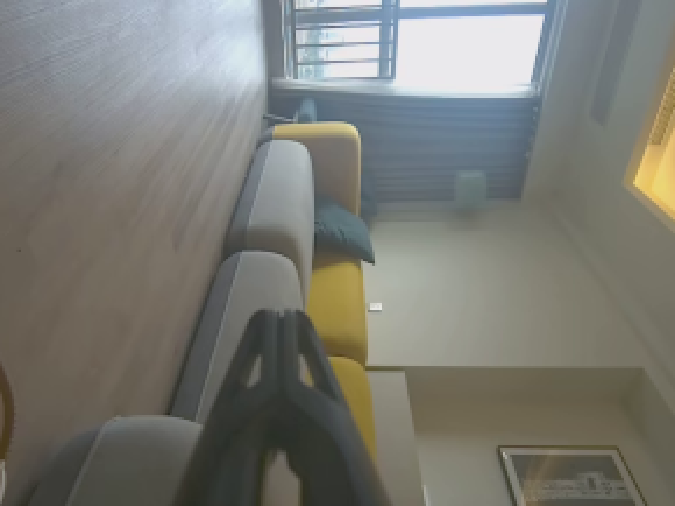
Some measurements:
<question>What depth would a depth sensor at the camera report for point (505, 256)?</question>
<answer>3.54 metres</answer>
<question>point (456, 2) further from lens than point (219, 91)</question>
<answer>yes</answer>
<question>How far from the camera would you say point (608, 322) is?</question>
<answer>3.01 metres</answer>
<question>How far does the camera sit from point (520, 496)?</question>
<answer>2.51 metres</answer>
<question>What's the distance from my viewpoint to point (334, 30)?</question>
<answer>3.68 metres</answer>
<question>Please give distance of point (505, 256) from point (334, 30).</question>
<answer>2.08 metres</answer>
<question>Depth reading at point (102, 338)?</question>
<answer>0.99 metres</answer>
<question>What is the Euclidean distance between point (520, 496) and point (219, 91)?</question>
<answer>2.44 metres</answer>
